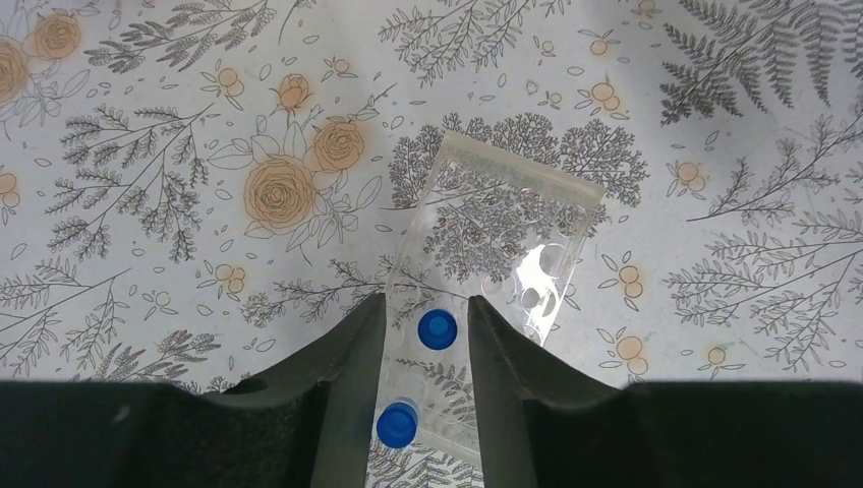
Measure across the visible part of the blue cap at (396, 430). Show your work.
Real span ≈ 1.4 cm
Opposite edges: (396, 402), (396, 447)
Apparent span = 447 - 402 = 45 px
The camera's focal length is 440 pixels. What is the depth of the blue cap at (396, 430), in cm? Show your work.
Distance from the camera = focal length · real span / apparent span = 440 · 1.4 / 45 = 13.7 cm
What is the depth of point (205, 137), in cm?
23.8
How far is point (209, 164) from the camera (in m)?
0.237
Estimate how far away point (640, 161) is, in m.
0.224
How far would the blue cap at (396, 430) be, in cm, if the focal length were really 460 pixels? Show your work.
Distance from the camera = focal length · real span / apparent span = 460 · 1.4 / 45 = 14.3 cm
